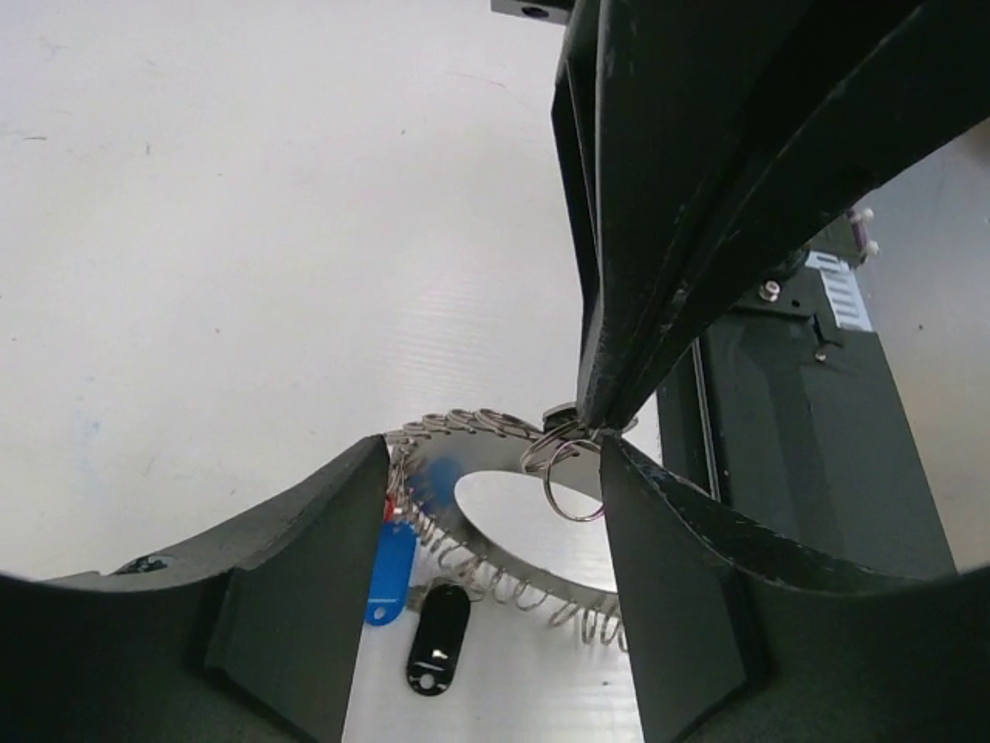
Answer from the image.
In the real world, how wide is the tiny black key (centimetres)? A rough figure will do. 2 centimetres
